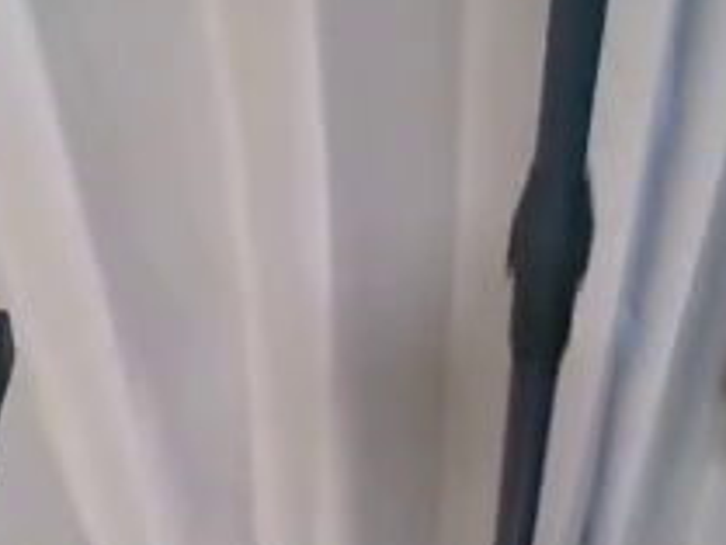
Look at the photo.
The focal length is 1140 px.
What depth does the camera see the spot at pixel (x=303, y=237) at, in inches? It's roughly 28.4 inches from the lens.
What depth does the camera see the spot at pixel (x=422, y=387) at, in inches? It's roughly 32.5 inches from the lens.
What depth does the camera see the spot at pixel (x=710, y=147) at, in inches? It's roughly 26.2 inches from the lens.
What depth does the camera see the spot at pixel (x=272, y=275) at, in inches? It's roughly 29.5 inches from the lens.
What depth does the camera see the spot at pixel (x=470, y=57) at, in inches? It's roughly 25.2 inches from the lens.
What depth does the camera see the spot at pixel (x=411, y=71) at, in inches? It's roughly 25.4 inches from the lens.
